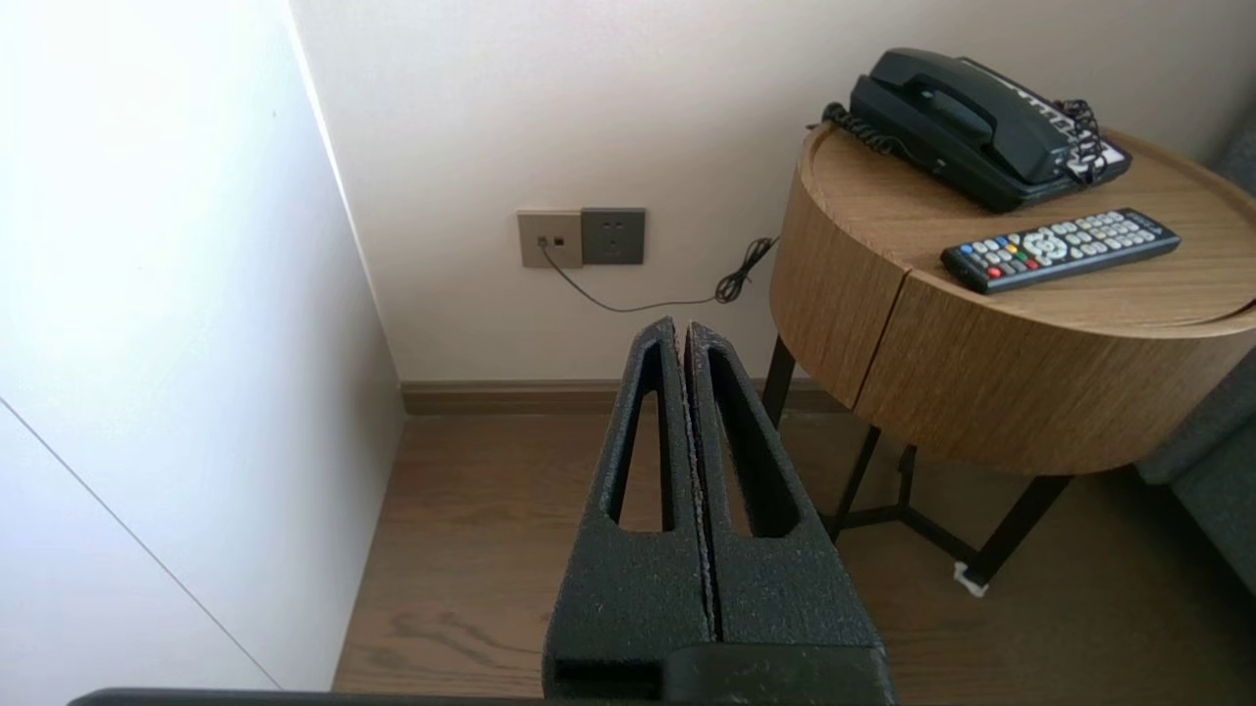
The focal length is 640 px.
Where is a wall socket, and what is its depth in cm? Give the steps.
Pixel: (547, 226)
Edge pixels: (519, 239), (581, 239)
Apparent span = 581 - 519 = 62 px
True span ≈ 8.3 cm
Distance from the camera = focal length * true span / apparent span = 640 * 8.3 / 62 = 85.7 cm
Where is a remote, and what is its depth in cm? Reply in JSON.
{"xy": [1110, 238], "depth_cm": 50.6}
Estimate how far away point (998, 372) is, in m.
0.490
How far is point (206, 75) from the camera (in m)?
0.494
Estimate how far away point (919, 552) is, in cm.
91.4
